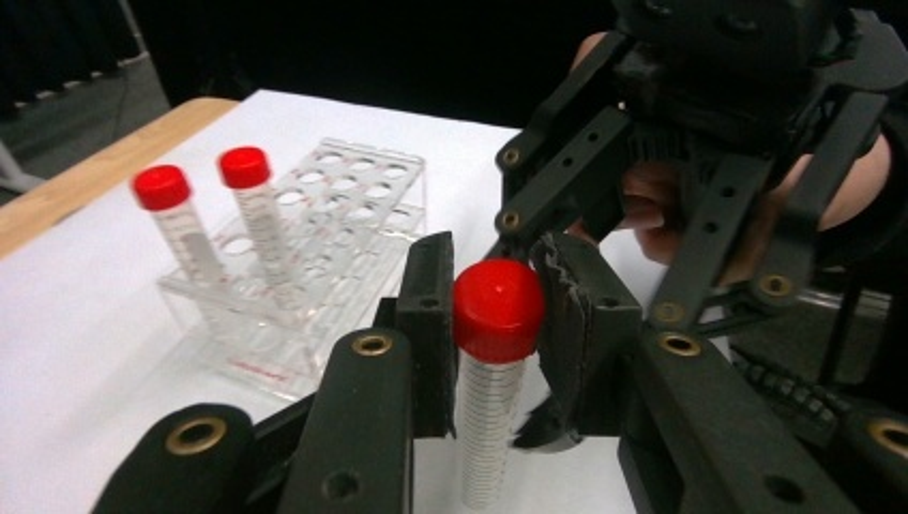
the red screw cap near column 245, row 165_width (m): 0.019
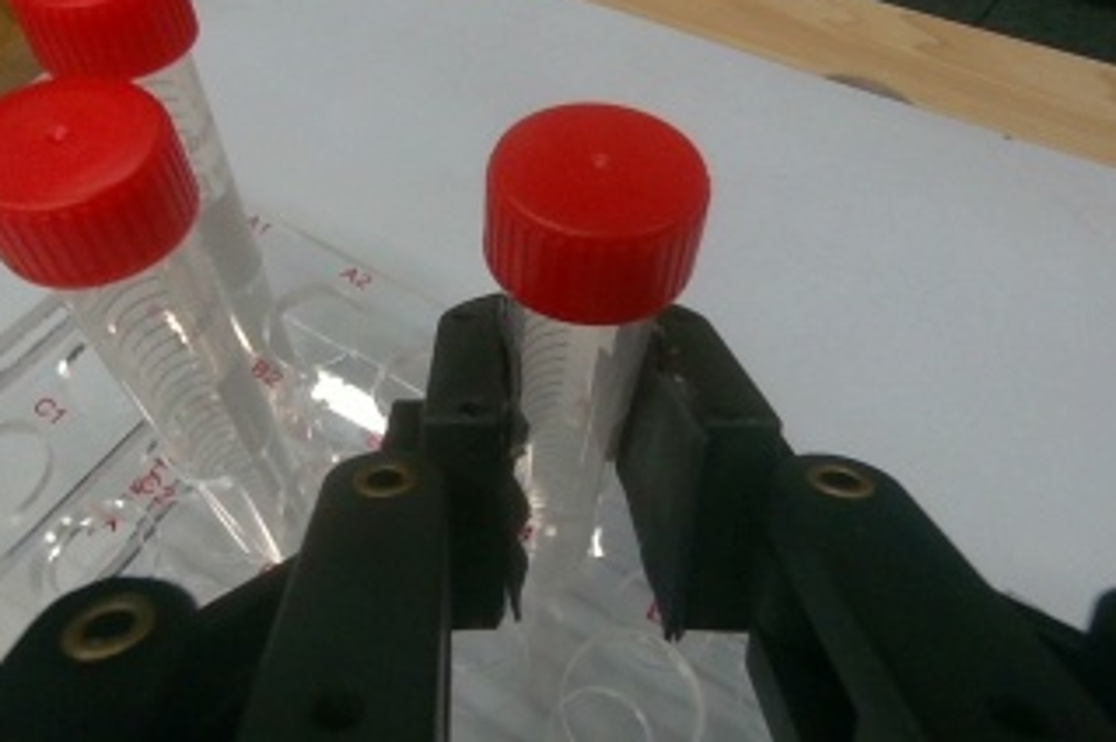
the red cap near column 599, row 180_width (m): 0.016
